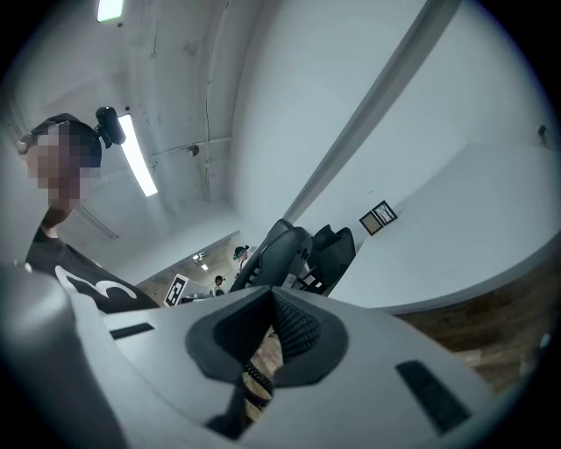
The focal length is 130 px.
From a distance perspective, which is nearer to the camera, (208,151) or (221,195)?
(208,151)

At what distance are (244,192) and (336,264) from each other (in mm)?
1959

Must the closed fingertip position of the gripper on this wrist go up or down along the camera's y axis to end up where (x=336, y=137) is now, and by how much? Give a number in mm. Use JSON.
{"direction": "up", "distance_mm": 716}

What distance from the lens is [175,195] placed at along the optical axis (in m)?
2.26

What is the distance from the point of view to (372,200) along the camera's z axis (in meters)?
1.00

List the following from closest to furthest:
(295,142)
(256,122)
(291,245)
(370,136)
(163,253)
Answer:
(291,245), (370,136), (295,142), (256,122), (163,253)

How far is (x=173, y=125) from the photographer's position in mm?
1258

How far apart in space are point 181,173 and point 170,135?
30.40 inches

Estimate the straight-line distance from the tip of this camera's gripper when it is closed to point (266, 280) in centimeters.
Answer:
3.4

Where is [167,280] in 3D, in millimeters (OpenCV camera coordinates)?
(-3611, 1851, 3362)

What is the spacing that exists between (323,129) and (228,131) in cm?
164.6

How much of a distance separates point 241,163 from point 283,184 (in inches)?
38.22

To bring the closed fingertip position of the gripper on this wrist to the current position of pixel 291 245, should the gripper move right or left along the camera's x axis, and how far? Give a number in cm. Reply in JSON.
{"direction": "right", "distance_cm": 2.1}

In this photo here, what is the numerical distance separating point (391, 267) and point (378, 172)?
32.95 inches

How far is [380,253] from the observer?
0.53 m

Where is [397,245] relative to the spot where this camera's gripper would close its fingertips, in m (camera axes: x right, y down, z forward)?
(0.531, 0.048, 0.362)

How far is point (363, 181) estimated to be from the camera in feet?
3.29

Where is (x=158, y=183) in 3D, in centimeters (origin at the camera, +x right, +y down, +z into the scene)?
(-210.4, -68.8, 178.3)

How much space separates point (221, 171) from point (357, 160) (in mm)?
2402

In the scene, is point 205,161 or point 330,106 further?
point 205,161

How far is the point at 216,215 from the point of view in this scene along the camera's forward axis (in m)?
2.92

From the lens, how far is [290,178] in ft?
4.66

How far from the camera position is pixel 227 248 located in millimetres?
4406

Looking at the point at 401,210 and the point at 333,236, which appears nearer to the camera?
the point at 401,210

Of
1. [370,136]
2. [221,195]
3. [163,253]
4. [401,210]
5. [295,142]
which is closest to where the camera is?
[401,210]

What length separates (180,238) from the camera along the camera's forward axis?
2.41m

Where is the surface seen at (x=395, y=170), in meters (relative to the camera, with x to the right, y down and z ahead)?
(0.875, -0.396, 0.768)
